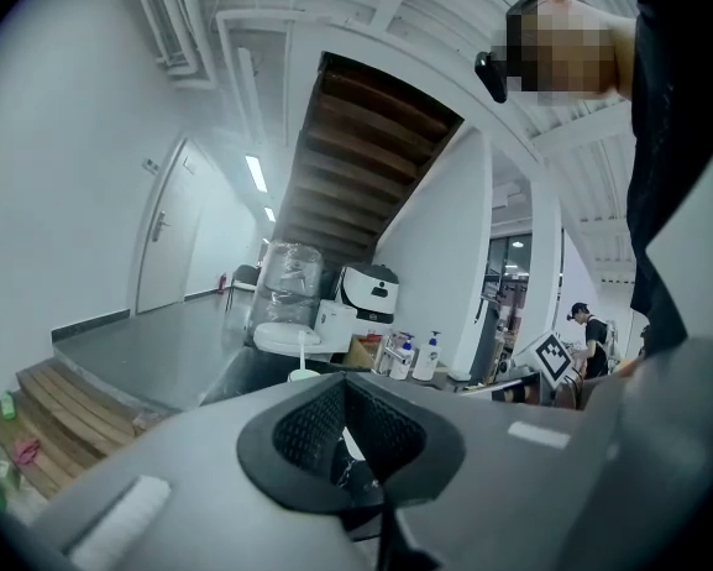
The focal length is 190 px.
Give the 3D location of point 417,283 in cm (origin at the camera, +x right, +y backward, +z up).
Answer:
(57.3, -172.5, 1.8)

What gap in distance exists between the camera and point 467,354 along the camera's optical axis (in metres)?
1.471

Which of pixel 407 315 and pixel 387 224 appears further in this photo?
pixel 387 224

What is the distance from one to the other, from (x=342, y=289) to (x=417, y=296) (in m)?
0.696

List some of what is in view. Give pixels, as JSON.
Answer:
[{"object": "cup", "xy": [304, 375]}]

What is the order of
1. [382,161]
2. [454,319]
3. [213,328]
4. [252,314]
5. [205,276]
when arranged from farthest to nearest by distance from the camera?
[205,276]
[213,328]
[382,161]
[252,314]
[454,319]

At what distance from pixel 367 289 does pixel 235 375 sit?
1357 millimetres

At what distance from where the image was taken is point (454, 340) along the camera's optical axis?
3.919 feet

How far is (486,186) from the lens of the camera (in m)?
1.168

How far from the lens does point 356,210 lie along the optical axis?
89.24 inches

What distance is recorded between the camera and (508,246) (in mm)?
6541

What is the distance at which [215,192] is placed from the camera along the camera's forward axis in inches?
93.23

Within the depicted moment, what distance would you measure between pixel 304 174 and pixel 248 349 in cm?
194.9

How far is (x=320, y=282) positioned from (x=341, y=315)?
0.543 m

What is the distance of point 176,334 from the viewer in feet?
4.672

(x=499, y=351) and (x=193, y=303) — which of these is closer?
(x=499, y=351)

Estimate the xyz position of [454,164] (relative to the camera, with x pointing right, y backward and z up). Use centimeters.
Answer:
(94.2, -149.9, 115.1)

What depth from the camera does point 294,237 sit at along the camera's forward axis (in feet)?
8.154
